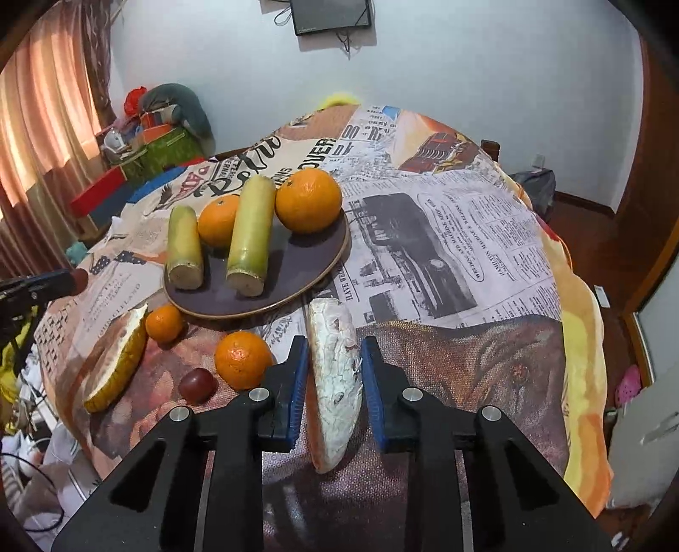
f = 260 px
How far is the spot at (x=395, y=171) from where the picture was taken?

36.0 centimetres

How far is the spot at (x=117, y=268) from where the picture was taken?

25.9 centimetres

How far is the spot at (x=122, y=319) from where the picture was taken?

20.2 centimetres

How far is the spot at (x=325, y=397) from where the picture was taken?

10.8 centimetres

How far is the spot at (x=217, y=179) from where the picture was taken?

45.3 centimetres

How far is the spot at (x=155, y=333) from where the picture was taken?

16.9 centimetres

